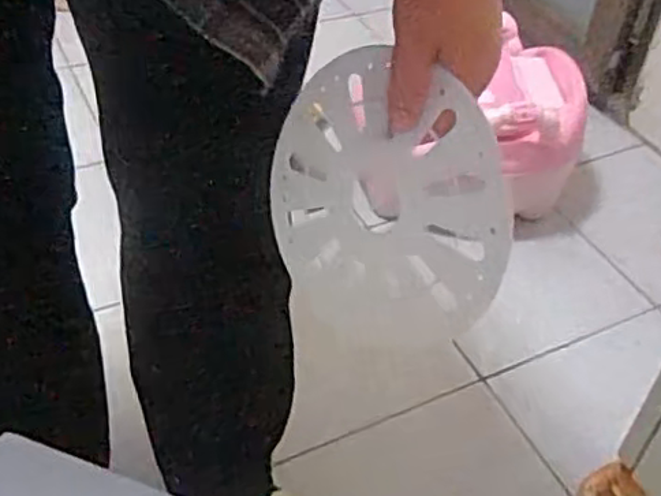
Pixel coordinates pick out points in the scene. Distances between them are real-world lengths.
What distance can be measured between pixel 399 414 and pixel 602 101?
81.0cm

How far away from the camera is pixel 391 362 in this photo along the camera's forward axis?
3.332 ft

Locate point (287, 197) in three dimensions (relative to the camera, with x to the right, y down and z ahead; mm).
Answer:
(-29, -35, 540)

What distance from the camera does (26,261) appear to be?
2.118ft

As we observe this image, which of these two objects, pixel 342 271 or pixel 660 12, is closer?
pixel 342 271

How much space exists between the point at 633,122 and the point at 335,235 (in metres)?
1.11

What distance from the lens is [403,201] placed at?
1.541ft

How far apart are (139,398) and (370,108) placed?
44.2 cm

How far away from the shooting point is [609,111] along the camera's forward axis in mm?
1480

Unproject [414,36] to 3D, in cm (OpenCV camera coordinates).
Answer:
(4.6, -11.6, 43.2)

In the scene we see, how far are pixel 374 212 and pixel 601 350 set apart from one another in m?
0.74

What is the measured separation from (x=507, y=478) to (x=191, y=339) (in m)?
0.42

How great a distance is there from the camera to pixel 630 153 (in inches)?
56.85

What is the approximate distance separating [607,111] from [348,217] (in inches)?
44.40

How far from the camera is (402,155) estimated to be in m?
0.47

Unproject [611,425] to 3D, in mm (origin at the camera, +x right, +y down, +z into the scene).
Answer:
(362, 227, 1053)

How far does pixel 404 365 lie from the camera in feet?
3.35

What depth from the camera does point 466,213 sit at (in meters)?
0.44

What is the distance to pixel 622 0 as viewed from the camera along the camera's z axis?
1.39 meters
